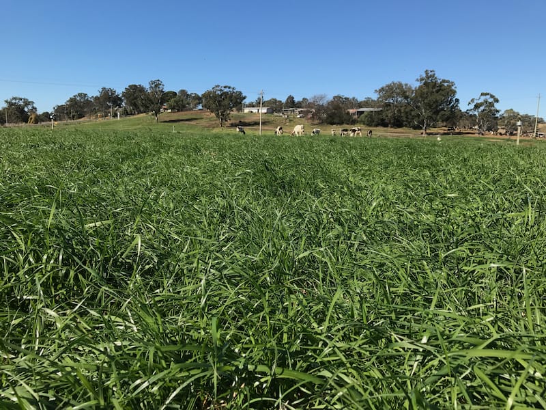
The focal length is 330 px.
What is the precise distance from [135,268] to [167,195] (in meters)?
1.79

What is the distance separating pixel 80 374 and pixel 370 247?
1832 millimetres

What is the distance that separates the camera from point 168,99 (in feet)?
262

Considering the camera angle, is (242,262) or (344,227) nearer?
(242,262)

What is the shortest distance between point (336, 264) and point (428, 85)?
70741 mm

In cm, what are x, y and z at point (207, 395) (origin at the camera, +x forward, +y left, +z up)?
(144, 28, -83)

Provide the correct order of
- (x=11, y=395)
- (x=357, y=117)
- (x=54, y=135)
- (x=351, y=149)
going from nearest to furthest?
(x=11, y=395) → (x=351, y=149) → (x=54, y=135) → (x=357, y=117)

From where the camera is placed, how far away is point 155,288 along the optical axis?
2.22 metres

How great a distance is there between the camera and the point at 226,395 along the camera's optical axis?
4.60 feet

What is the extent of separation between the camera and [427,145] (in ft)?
47.4

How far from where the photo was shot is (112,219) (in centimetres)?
269

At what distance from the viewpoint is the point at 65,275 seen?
7.38ft

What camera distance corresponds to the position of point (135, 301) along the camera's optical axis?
6.02 ft

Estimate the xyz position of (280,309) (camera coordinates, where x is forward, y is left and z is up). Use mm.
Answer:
(1713, -37, -541)

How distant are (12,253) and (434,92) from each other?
233 ft

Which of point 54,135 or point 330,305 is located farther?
point 54,135

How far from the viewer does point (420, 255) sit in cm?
216

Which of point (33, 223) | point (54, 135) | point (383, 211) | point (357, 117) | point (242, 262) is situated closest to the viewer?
point (242, 262)

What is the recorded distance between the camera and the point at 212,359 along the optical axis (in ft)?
4.54

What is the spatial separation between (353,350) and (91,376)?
3.79 feet

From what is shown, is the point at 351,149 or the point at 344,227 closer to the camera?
the point at 344,227

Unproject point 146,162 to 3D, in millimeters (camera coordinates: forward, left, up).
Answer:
(6766, 2582, 870)

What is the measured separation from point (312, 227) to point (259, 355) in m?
1.53
